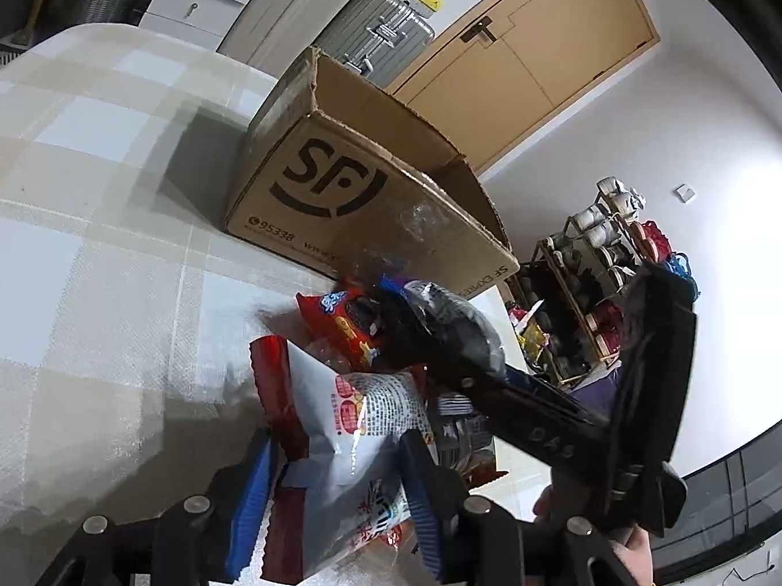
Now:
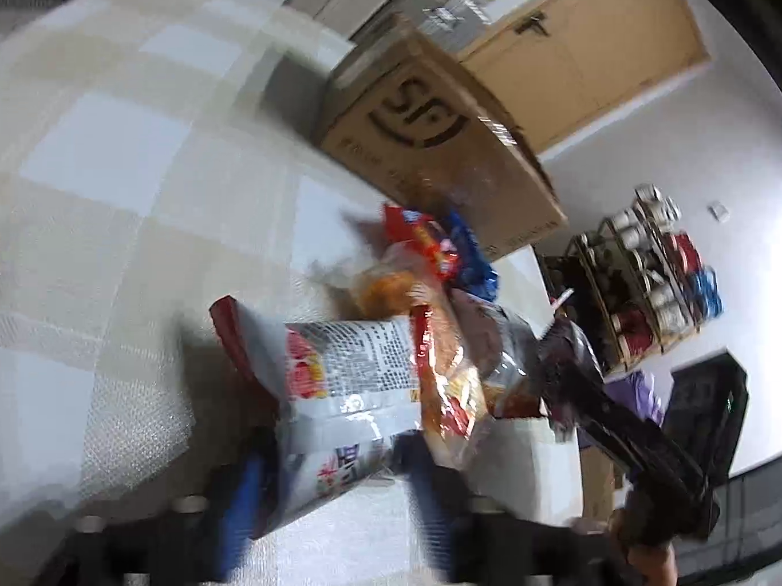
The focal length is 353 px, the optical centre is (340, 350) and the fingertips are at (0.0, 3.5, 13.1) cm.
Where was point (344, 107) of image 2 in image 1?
[247, 181]
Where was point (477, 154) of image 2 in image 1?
[404, 212]
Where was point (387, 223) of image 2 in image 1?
[303, 318]
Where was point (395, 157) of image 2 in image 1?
[310, 230]
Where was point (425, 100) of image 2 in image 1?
[331, 162]
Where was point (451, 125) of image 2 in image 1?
[368, 186]
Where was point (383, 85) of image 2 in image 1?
[282, 153]
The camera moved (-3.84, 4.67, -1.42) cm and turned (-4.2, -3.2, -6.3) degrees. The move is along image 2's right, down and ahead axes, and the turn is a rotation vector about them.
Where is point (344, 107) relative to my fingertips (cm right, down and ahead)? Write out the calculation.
Match in image 1: (247, 181)
Lens distortion: too large to triangulate
Depth: about 20.4 cm
Right of the camera: about 0.3 cm
Down from the camera: about -16.9 cm
From the fingertips = (right, down, depth) - fingertips = (0.3, -16.9, 20.4) - (0.0, 3.5, 13.1) = (0.3, -20.4, 7.3) cm
Between the fingers? no
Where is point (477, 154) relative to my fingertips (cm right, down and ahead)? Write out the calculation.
Match in image 1: (404, 212)
Lens distortion: too large to triangulate
Depth: about 21.6 cm
Right of the camera: about 10.1 cm
Down from the camera: about -14.4 cm
From the fingertips = (right, down, depth) - fingertips = (10.1, -14.4, 21.6) - (0.0, 3.5, 13.1) = (10.1, -17.9, 8.5) cm
Between the fingers? no
